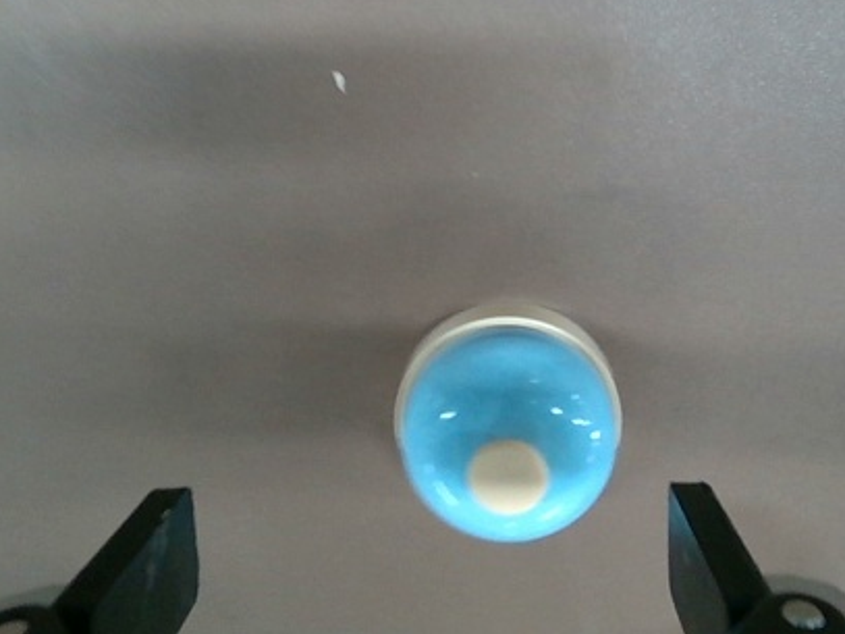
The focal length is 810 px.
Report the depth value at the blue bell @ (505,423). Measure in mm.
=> Roughly 200 mm.
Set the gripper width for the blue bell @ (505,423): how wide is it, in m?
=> I'd estimate 0.059 m.
